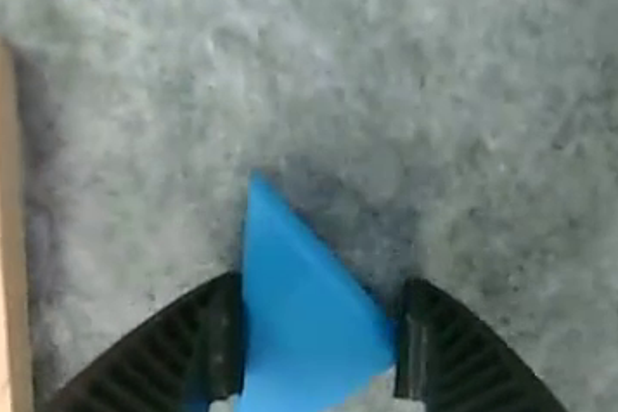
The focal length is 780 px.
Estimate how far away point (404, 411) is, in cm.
12.8
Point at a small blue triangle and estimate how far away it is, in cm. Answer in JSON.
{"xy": [305, 322], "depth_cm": 11.5}
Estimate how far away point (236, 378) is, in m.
0.11
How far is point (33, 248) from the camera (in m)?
0.12
